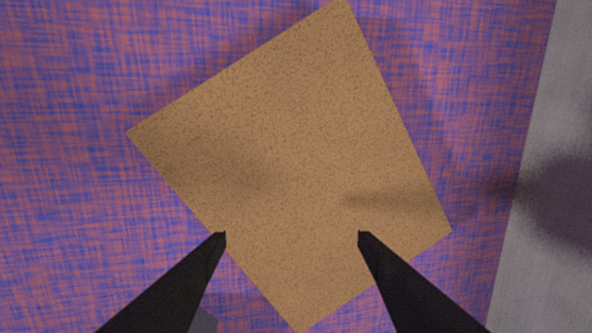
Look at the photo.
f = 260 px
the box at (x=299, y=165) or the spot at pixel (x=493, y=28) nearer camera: the box at (x=299, y=165)
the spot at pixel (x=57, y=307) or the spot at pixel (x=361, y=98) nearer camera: the spot at pixel (x=361, y=98)
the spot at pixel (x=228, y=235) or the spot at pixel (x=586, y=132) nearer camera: the spot at pixel (x=228, y=235)
